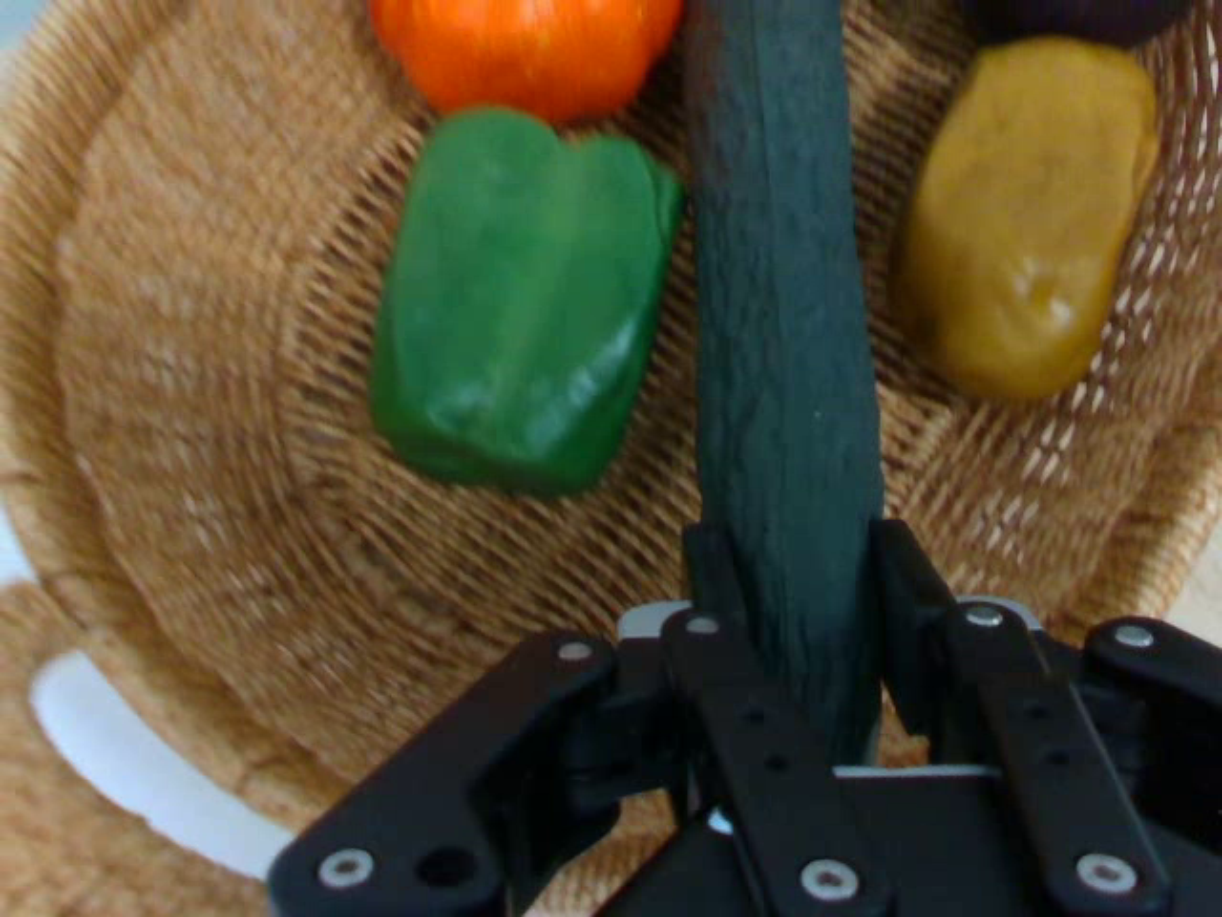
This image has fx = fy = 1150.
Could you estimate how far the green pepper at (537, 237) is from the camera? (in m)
Close to 0.245 m.
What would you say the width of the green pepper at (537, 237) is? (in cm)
That'd be about 5.8 cm.
